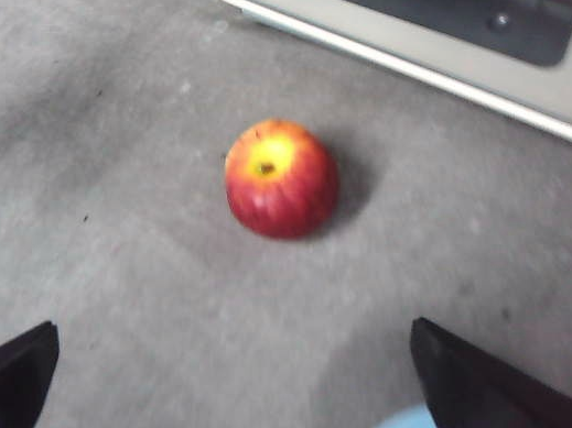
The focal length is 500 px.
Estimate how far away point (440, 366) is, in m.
0.106
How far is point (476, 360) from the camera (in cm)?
9.7
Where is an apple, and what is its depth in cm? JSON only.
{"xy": [281, 173], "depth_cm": 29.2}
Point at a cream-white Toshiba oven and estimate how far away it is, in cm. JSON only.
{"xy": [479, 25], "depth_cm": 26.6}
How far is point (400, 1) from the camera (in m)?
0.292
